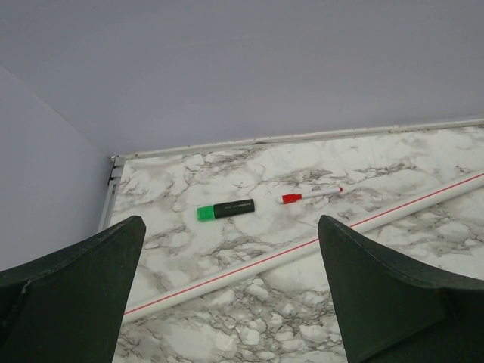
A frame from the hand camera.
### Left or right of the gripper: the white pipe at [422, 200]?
Hmm, right.

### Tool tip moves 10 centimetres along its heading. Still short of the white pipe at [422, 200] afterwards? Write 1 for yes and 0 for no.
1

